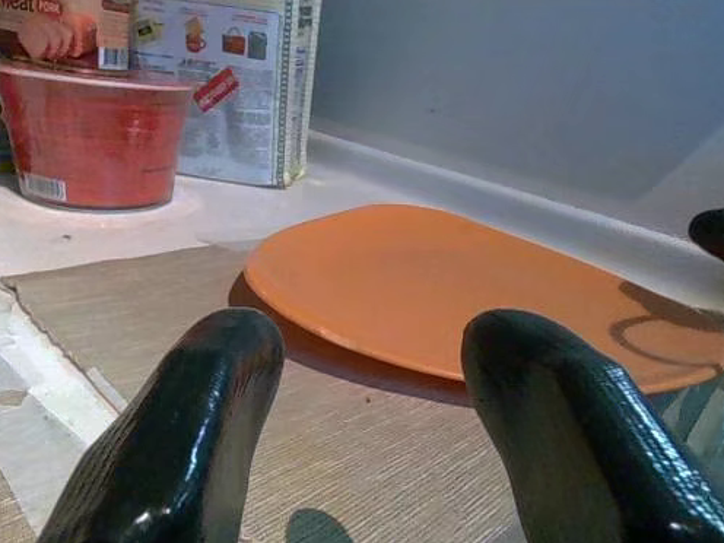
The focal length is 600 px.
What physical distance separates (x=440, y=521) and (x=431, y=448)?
0.03 meters

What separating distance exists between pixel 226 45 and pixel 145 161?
0.427 feet

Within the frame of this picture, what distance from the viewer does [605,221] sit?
1.407 feet

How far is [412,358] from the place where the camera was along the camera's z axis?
22.3cm

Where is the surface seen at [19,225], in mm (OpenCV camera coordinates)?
(-200, -27, 336)

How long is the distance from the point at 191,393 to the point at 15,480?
11.2cm

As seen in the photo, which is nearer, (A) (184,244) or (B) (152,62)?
(A) (184,244)

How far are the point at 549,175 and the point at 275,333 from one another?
0.40 m

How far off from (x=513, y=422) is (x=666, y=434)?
0.03 meters

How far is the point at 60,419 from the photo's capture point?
17.5cm

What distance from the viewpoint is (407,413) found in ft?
0.69

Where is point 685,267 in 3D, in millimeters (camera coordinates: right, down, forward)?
(207, -2, 391)

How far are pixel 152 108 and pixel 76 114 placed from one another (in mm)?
46

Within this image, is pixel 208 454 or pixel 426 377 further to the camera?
pixel 426 377

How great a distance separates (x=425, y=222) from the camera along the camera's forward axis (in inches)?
16.11

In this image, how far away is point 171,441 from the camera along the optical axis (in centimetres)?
6.2

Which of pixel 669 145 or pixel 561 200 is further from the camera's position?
pixel 561 200

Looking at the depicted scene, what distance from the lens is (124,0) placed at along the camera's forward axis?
38.8 cm

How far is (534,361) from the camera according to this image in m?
0.08

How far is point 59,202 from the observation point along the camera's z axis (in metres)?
0.37

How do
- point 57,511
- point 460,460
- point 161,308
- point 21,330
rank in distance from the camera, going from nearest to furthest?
point 57,511
point 460,460
point 21,330
point 161,308

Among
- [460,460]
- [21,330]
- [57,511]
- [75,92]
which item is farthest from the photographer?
[75,92]

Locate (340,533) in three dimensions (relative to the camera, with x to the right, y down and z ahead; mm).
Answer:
(-6, 68, 153)
